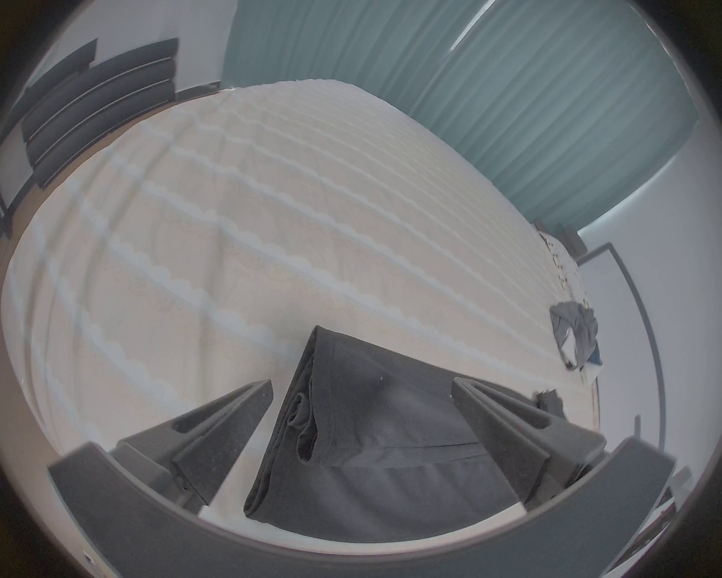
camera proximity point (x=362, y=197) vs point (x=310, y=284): Point (x=310, y=284).
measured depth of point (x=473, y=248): 38 centimetres.
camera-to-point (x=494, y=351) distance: 27 centimetres.
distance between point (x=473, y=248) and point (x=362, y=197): 26 centimetres.
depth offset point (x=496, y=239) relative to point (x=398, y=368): 31 centimetres.
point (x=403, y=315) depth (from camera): 22 centimetres.
